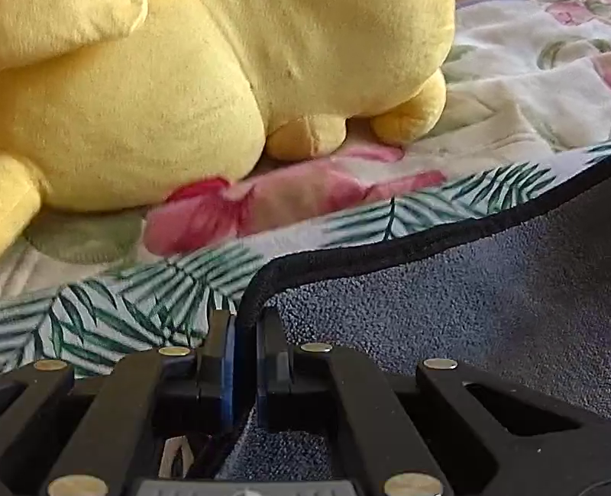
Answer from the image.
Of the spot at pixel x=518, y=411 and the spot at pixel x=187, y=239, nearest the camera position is the spot at pixel x=518, y=411.
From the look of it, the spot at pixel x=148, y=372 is 9.4 cm from the camera.
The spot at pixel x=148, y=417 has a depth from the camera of 7.9 cm.
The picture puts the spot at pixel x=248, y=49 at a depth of 36.0 cm.
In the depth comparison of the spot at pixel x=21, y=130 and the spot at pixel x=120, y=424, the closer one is the spot at pixel x=120, y=424.
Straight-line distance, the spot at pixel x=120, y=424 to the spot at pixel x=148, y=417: 0.5 cm.
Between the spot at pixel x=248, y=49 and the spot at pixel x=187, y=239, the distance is 13.2 cm.
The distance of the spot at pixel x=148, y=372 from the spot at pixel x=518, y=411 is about 6.2 cm.
